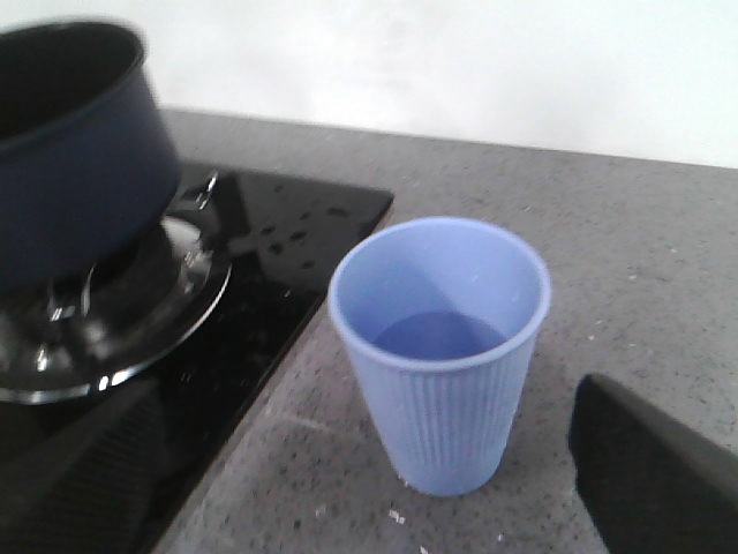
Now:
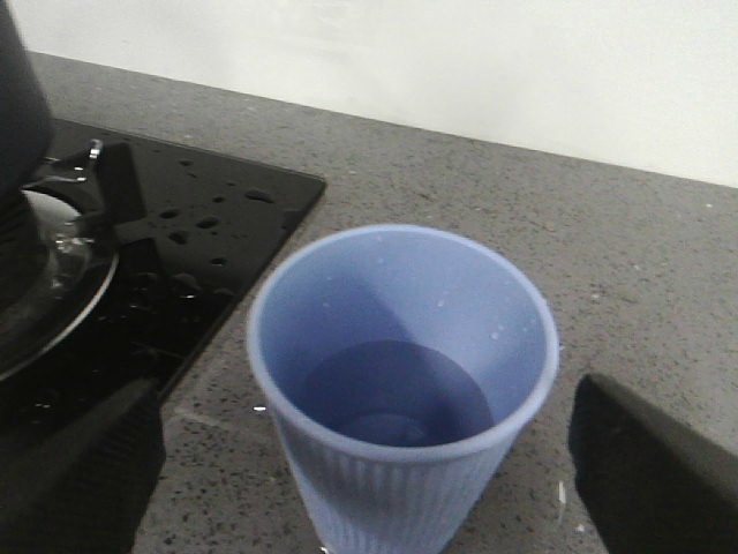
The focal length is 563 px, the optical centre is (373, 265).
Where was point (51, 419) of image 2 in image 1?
[192, 384]
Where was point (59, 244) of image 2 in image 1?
[187, 259]
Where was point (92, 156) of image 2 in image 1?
[210, 187]
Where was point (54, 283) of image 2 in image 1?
[185, 289]
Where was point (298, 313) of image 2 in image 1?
[364, 288]
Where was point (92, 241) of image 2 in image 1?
[211, 255]
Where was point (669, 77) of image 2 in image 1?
[698, 77]
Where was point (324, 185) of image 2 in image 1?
[392, 197]
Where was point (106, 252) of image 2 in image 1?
[222, 263]
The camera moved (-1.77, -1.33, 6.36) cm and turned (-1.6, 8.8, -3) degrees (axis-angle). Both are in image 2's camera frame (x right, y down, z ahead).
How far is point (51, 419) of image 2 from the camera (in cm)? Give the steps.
Same point in image 1: (192, 384)
Lens distortion: small
With the camera's turn undone = (192, 384) rotated by (1.6, -8.8, 3) degrees = (86, 362)
Parallax in y = 362 - 419 = -57 px
Pixels from centre = 362 - 265 = 97 px
Depth = (focal length × move down - pixels from centre × move ahead) / parallax = (563 × (-1.33) - 97 × 6.36) / (-57) = (-748.79 - 616.92) / (-57) = -1365.71 / (-57) = 24.0 cm
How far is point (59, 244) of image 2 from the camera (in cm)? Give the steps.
Same point in image 1: (187, 259)
Lens distortion: small
With the camera's turn undone = (187, 259) rotated by (1.6, -8.8, 3) degrees = (86, 230)
Parallax in x = 86 - 59 = 27 px
Pixels from centre = 86 - 373 = -287 px
Depth = (focal length × move right - pixels from centre × move ahead) / parallax = (563 × (-1.77) - (-287) × 6.36) / 27 = (-996.51 - (-1825.32)) / 27 = 828.81 / 27 = 30.7 cm
